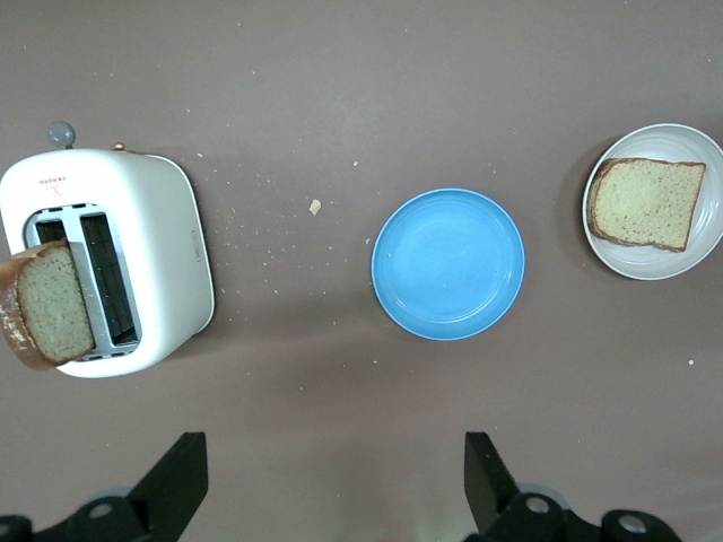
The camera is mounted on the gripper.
The lateral and vertical move bringing the gripper in line with the toaster at (124,209) is 21 cm left and 10 cm up.
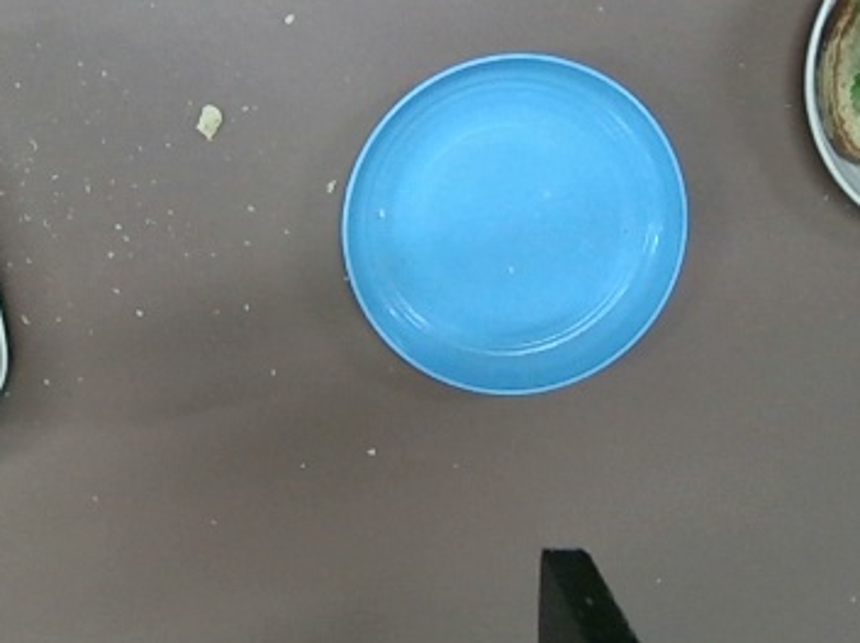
The lateral and vertical move bringing the gripper in line with the blue plate at (515,203) is 12 cm right and 3 cm up.
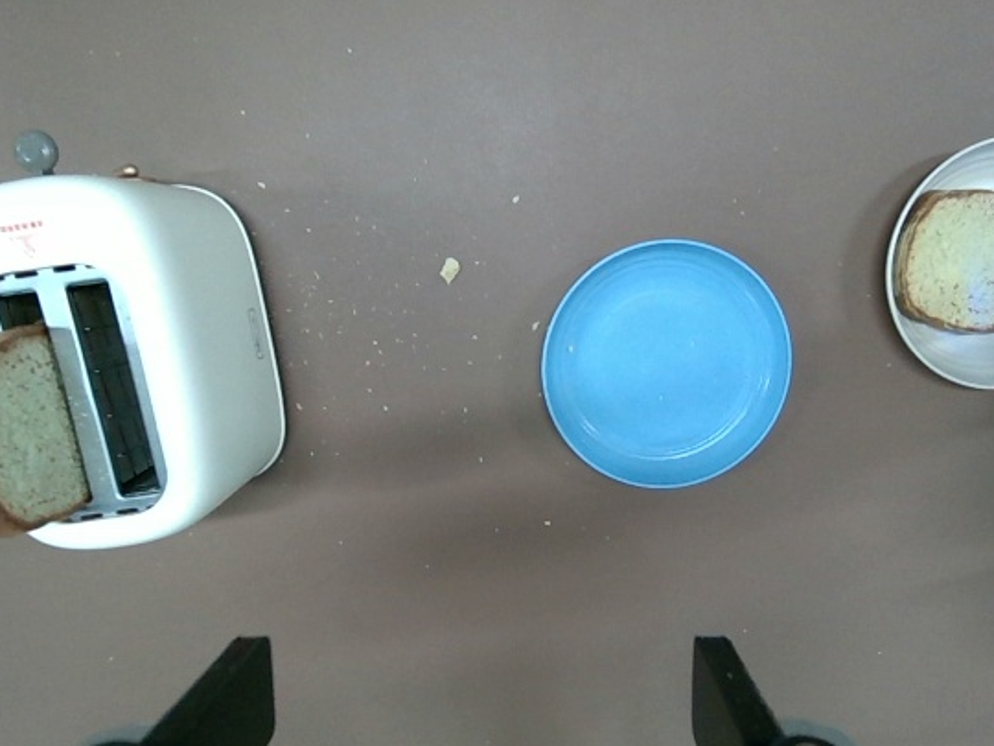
The lateral and vertical move bringing the gripper in line with the toaster at (138,271) is 21 cm left and 10 cm up.
